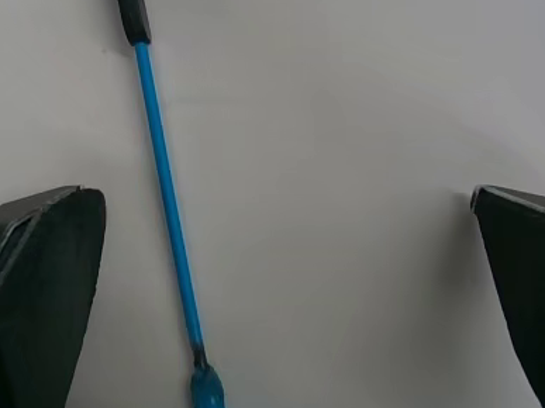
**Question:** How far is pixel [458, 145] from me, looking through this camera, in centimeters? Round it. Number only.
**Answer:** 11

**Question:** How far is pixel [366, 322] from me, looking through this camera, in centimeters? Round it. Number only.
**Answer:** 10

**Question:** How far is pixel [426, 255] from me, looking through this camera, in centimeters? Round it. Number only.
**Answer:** 10

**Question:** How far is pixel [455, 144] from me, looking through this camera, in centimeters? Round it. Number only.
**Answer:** 11

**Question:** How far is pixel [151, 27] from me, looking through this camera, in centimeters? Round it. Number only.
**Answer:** 10

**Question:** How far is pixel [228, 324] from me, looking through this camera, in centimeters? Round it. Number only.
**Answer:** 10

